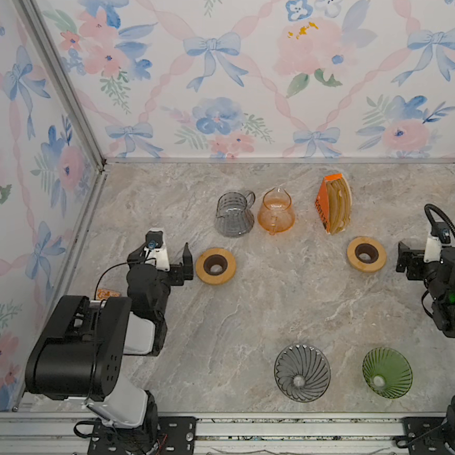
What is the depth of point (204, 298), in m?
0.947
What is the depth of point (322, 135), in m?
1.223
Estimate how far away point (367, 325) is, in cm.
90.6
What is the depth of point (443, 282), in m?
0.764
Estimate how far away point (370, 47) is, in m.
1.002
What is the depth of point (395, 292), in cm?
96.2
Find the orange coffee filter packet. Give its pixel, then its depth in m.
(333, 198), 1.050 m
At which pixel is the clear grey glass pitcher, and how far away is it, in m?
(234, 217), 1.005 m
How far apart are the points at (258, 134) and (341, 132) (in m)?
0.258
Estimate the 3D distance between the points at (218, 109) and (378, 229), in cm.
57.4
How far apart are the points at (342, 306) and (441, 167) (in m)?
0.607
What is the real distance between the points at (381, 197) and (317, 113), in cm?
31.5
